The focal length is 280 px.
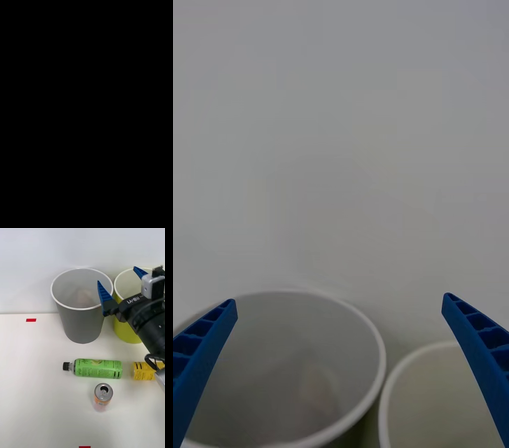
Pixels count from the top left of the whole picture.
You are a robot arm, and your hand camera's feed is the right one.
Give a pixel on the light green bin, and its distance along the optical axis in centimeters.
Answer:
(401, 374), 22.7 centimeters

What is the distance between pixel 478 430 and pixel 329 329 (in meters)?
0.179

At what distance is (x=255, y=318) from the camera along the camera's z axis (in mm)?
323

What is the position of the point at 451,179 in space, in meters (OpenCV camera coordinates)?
(0.107, -0.043, 0.262)

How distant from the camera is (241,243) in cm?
37.0

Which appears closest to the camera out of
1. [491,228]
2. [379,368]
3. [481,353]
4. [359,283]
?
[481,353]

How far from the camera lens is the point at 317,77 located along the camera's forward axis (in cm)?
28.9

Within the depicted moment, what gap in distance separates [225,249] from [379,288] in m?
0.221

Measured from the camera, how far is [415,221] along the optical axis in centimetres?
28.0

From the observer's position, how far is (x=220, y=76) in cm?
33.0

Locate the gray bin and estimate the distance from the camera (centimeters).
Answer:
(371, 342), 27.2 centimeters

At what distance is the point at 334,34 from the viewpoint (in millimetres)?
274

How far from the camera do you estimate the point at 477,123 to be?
245 mm

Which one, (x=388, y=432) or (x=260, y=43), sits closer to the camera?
(x=388, y=432)

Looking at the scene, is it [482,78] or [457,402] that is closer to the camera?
[482,78]

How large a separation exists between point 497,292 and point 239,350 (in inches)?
10.94

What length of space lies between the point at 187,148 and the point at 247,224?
134 millimetres

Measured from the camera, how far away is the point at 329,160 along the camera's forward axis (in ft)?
0.995

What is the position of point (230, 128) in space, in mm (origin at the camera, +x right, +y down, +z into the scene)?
(-135, -119, 338)
